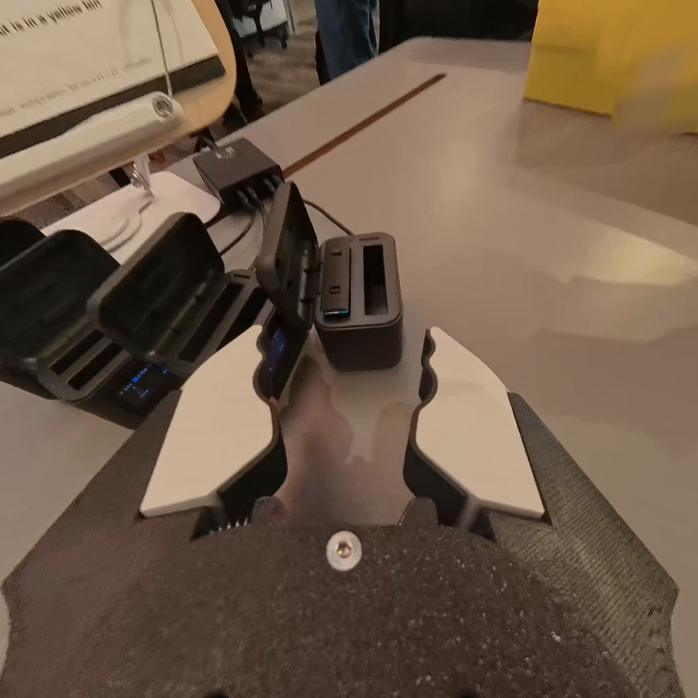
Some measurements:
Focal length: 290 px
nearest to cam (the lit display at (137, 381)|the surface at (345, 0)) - the lit display at (137, 381)
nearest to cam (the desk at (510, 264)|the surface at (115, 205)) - the desk at (510, 264)
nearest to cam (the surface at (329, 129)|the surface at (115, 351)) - the surface at (115, 351)
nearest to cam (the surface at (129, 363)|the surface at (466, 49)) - the surface at (129, 363)
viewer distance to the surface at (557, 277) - 21.0 cm
